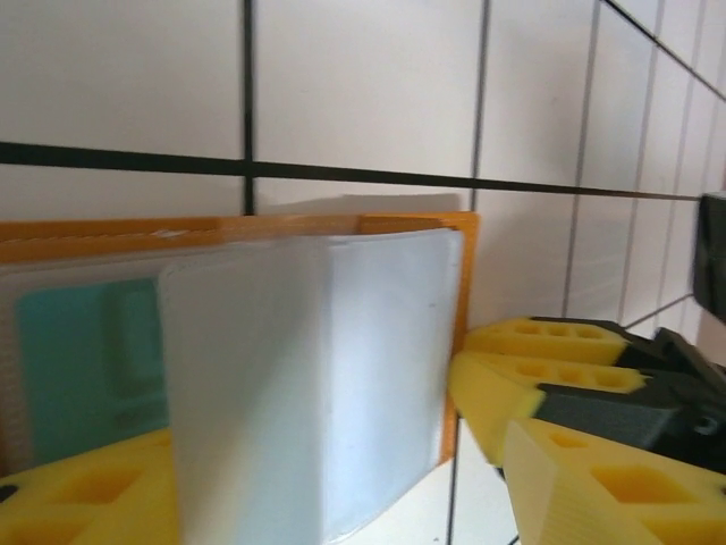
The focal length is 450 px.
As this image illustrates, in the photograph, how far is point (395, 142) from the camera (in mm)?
146

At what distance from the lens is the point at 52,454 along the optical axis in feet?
0.283

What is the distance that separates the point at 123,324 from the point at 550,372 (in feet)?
0.433

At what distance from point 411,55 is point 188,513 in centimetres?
13.9

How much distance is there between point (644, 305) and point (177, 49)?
389 millimetres

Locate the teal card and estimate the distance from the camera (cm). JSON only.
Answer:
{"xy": [79, 363], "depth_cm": 8.7}

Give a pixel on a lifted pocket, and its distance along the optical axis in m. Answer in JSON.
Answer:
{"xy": [306, 375], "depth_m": 0.111}

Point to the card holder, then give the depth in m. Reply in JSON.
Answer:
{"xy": [114, 241], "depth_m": 0.093}

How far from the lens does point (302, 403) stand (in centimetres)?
11.1

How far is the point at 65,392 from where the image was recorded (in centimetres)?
8.6

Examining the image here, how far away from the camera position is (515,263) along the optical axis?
21.1 centimetres

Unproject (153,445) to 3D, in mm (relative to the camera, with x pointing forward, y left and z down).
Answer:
(77, 36, 30)

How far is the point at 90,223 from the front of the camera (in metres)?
0.090

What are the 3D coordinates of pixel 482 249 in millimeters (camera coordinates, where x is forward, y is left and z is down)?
(190, -52, -11)

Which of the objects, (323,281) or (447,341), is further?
(447,341)

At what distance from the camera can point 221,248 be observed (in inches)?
4.09

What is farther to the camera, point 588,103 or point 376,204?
point 588,103

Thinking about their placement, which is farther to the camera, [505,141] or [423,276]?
[505,141]

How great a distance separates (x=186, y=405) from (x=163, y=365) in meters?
0.013

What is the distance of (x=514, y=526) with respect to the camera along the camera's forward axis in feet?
0.832
